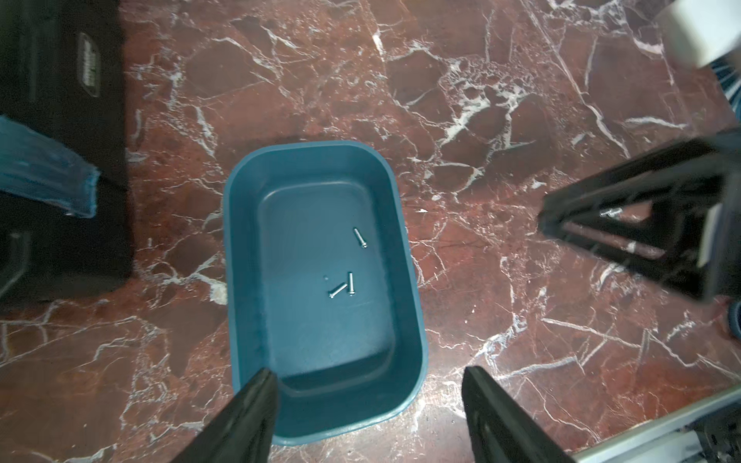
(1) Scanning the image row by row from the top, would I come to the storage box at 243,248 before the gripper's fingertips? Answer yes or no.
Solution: Yes
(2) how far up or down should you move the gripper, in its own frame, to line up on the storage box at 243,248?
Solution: Down 39 millimetres
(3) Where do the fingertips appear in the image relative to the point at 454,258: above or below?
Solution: Below
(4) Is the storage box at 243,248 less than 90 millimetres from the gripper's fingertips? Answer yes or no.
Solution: No
